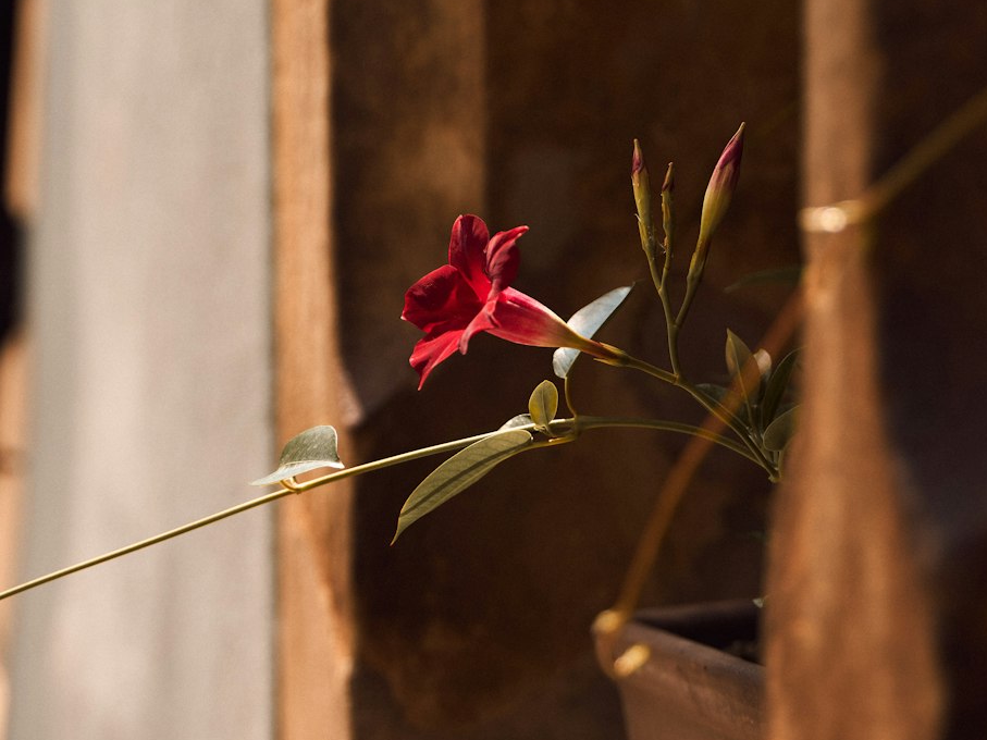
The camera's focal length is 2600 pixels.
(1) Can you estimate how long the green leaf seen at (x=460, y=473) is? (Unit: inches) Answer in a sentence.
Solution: The estimated length of the green leaf seen at (x=460, y=473) is 2.3 in.
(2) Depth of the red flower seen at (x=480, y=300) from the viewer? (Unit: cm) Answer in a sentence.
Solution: The range from the camera to the red flower seen at (x=480, y=300) is 88.2 cm.
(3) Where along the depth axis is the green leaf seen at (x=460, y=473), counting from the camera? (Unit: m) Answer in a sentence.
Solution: From the lens, the green leaf seen at (x=460, y=473) is about 0.888 m away.
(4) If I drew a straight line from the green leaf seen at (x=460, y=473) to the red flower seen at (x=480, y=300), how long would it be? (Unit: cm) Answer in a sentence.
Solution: The distance from the green leaf seen at (x=460, y=473) to the red flower seen at (x=480, y=300) is 6.0 cm.
